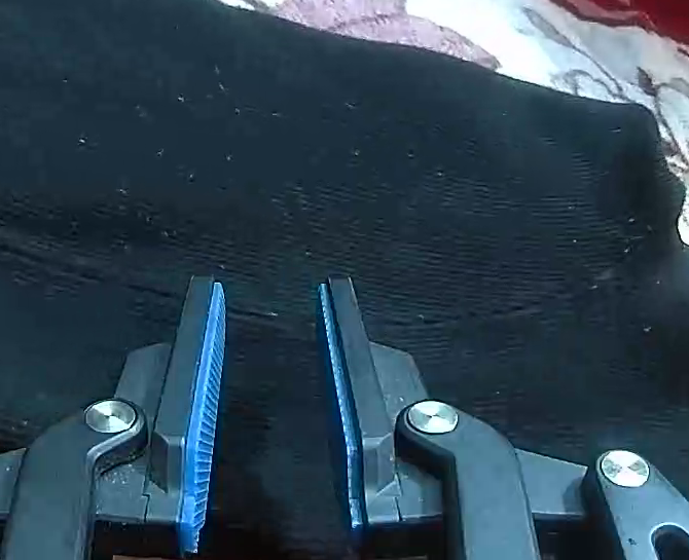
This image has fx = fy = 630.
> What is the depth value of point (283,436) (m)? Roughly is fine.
Approximately 0.12 m.
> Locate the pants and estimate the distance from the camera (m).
(112,178), 0.13 m
